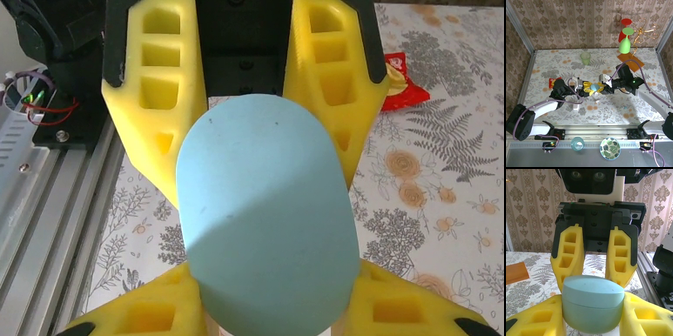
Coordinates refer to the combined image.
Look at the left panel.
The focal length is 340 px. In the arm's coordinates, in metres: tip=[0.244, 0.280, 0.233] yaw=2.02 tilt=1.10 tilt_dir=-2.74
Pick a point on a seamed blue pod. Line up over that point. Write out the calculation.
Seamed blue pod: pixel (266, 223)
Going straight down, the gripper lands at: (273, 282)
Error right in the image ≈ -0.004 m
Error up in the image ≈ 0.005 m
Image right, in the arm's axes = (cos(yaw), sin(yaw)) = (cos(2.02), sin(2.02)) = (-0.434, 0.901)
Image up, in the arm's axes = (-sin(yaw), cos(yaw)) = (-0.901, -0.434)
Move = error right * image right + error up * image up = -0.004 * (-0.434, 0.901) + 0.005 * (-0.901, -0.434) = (-0.003, -0.006) m
Goal = tip + move = (0.244, 0.280) + (-0.003, -0.006) = (0.241, 0.274) m
Distance to move = sqrt((-0.003)^2 + (-0.006)^2) = 0.007 m
Lined up before the move (within 0.02 m)? 0.007 < 0.02, so yes
